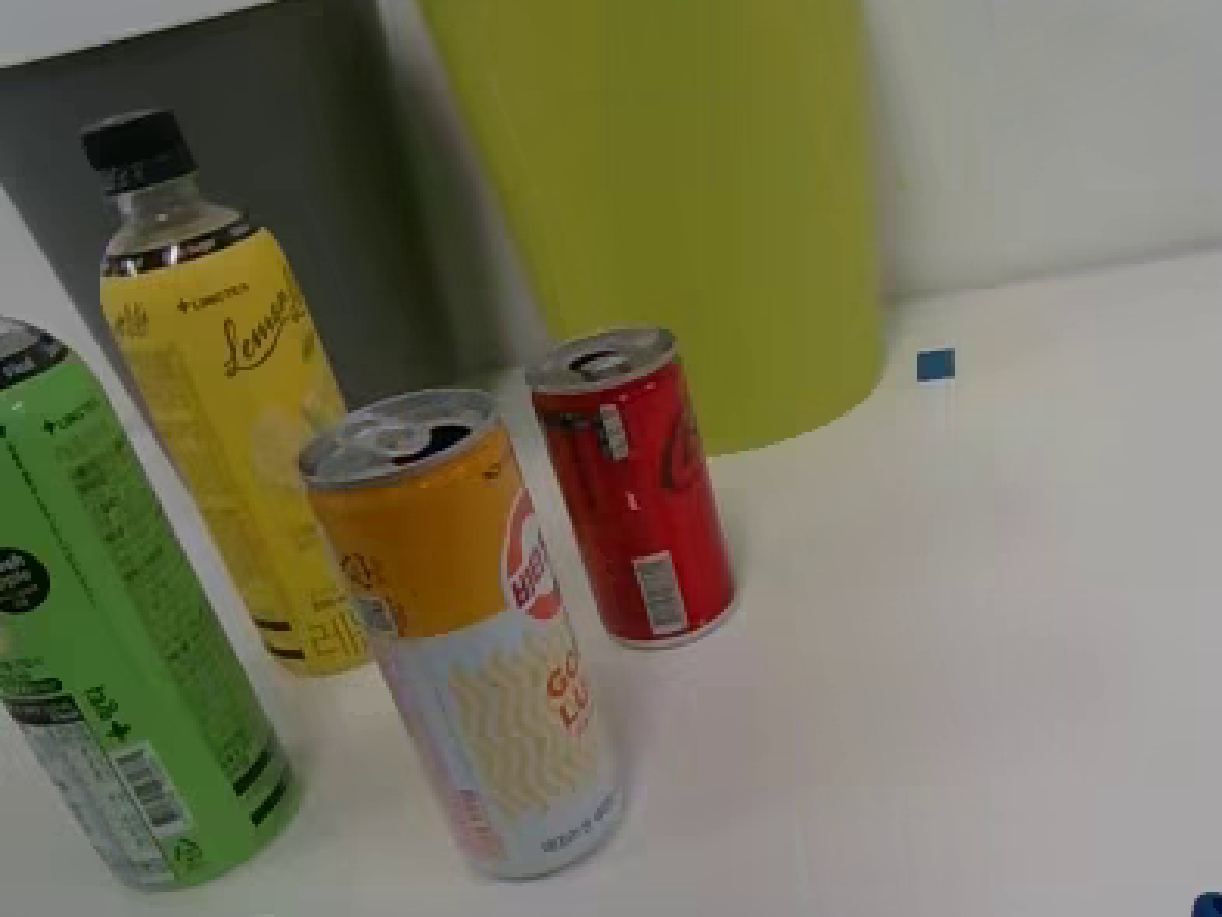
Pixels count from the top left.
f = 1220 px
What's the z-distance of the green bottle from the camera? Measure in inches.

around 13.3 inches

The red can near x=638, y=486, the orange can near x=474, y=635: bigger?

the orange can

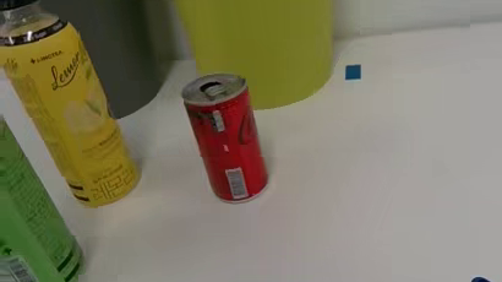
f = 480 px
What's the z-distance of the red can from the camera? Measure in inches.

around 15.1 inches

